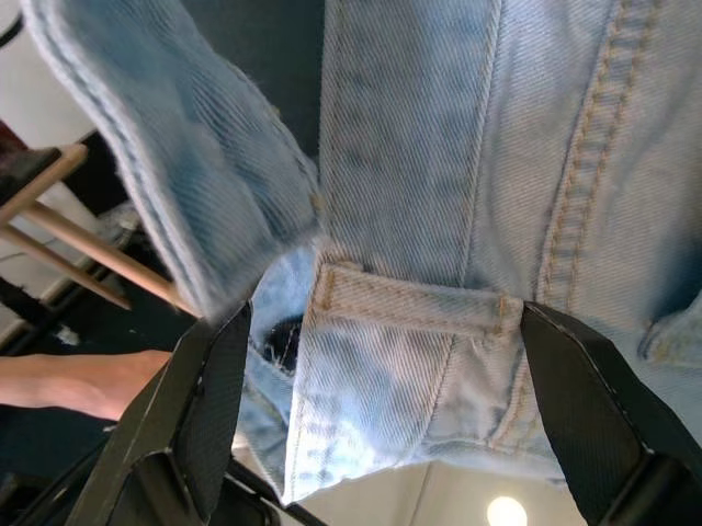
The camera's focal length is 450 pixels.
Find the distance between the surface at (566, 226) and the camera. 11.0 centimetres
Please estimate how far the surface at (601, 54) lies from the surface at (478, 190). 3.8 centimetres
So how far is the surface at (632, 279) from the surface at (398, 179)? 6.8 centimetres
